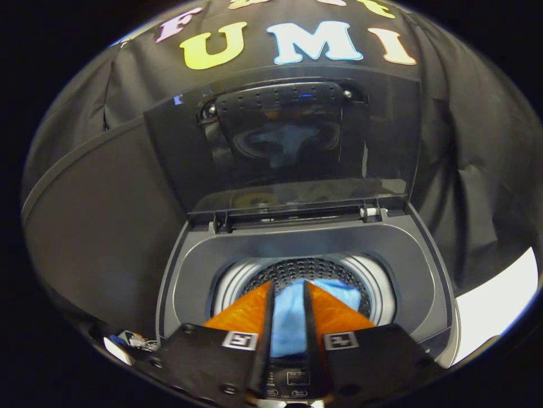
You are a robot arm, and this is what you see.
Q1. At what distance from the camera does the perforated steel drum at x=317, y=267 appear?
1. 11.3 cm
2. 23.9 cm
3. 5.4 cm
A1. 2. 23.9 cm

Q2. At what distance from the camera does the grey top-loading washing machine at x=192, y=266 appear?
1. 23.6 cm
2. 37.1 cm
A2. 1. 23.6 cm

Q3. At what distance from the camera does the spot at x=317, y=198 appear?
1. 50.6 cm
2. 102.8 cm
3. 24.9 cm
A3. 3. 24.9 cm

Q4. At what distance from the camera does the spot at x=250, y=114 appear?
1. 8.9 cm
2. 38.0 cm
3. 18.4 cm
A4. 3. 18.4 cm

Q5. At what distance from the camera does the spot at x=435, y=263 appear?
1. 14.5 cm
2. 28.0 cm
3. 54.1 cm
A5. 1. 14.5 cm

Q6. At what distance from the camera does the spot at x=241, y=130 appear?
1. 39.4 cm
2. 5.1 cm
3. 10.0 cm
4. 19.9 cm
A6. 4. 19.9 cm

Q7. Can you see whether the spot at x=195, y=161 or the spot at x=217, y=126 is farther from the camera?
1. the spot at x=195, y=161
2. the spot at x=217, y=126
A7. 1. the spot at x=195, y=161

